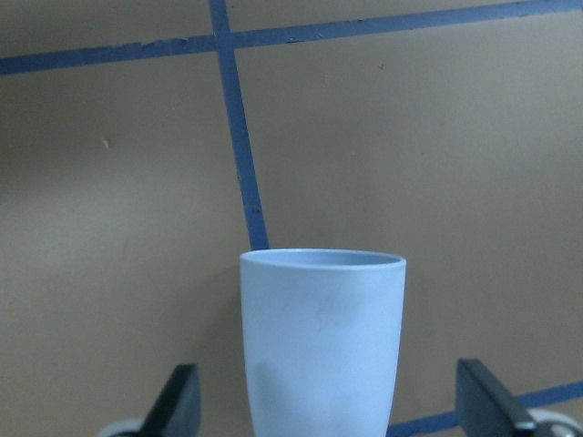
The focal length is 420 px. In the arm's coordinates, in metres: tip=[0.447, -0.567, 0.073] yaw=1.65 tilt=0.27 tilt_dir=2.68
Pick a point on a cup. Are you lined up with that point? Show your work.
Cup: at (322, 309)
Where the gripper would land: (319, 366)
Offset right in the picture ≈ 0.001 m
Offset up in the picture ≈ 0.023 m
Picture right, in the arm's axes = (cos(yaw), sin(yaw)) = (cos(1.65), sin(1.65)) = (-0.079, 0.997)
Picture up, in the arm's axes = (-sin(yaw), cos(yaw)) = (-0.997, -0.079)
Move = offset right × picture right + offset up × picture up = 0.001 × (-0.079, 0.997) + 0.023 × (-0.997, -0.079) = (-0.023, -0.001) m
Goal = tip + move = (0.447, -0.567) + (-0.023, -0.001) = (0.424, -0.568) m
Distance to move = √((-0.023)² + (-0.001)²) = 0.023 m
Lined up (within 0.02 m)? 0.023 ≥ 0.02, so no
